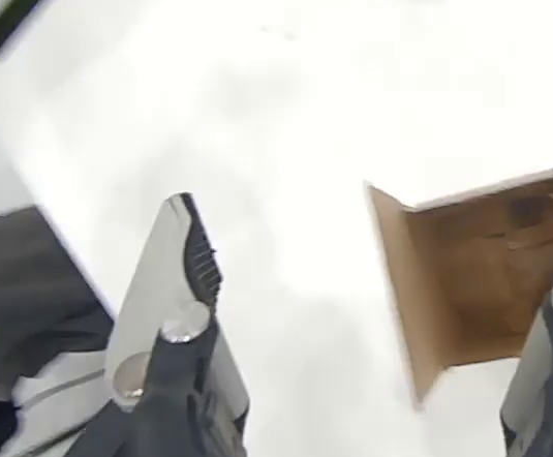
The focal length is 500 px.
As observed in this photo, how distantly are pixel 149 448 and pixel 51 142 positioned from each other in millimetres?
447

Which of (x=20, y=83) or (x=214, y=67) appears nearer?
(x=214, y=67)

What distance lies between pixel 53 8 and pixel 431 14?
349 mm

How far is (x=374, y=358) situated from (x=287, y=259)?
0.094 m

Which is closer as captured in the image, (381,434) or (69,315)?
(381,434)

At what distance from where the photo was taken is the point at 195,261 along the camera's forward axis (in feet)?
0.373

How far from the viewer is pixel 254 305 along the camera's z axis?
38.0 cm

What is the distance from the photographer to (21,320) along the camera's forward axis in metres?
0.546

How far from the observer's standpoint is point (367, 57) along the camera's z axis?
1.153ft

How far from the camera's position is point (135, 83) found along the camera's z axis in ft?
1.436

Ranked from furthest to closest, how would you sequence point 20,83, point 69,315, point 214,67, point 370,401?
point 69,315, point 20,83, point 214,67, point 370,401

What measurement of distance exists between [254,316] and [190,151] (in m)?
0.139

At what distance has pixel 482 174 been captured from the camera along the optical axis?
0.312 meters

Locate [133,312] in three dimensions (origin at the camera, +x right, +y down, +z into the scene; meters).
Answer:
(-0.027, 0.016, 0.105)

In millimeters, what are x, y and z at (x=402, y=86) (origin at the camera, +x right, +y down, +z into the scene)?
(86, -103, 339)

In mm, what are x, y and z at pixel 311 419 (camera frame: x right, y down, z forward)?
(23, 130, 356)

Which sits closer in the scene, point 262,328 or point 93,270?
point 262,328

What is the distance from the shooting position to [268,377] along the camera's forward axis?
37.3 cm

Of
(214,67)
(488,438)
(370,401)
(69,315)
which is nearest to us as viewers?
(488,438)

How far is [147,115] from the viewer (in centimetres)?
43.1

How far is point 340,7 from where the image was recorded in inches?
14.25

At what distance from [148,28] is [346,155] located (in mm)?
211

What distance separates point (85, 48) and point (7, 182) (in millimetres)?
960
